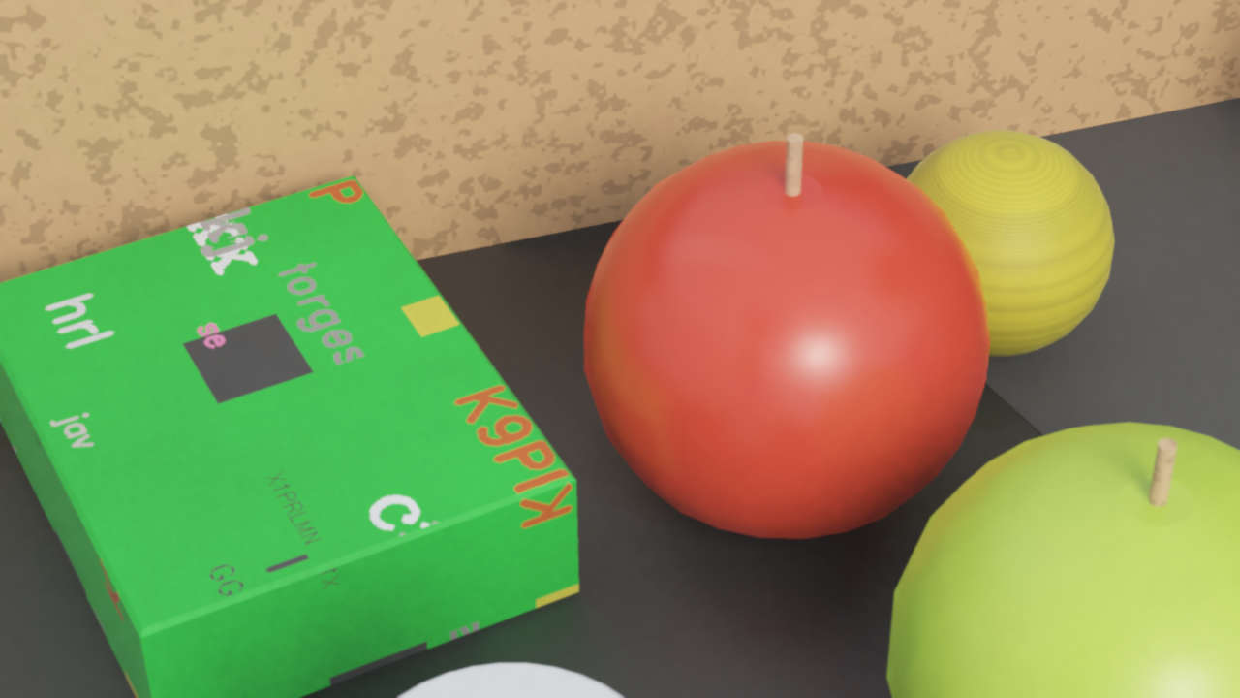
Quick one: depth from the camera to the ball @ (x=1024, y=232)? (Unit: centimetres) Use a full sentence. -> The estimated depth of the ball @ (x=1024, y=232) from the camera is 42.8 centimetres.
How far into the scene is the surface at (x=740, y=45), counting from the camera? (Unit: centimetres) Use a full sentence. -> The surface at (x=740, y=45) lies at roughly 46.8 centimetres from the camera.
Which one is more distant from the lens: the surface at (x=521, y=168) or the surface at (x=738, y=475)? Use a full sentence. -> Checking the surface at (x=521, y=168) against the surface at (x=738, y=475), the farther from the camera turns out to be the surface at (x=521, y=168).
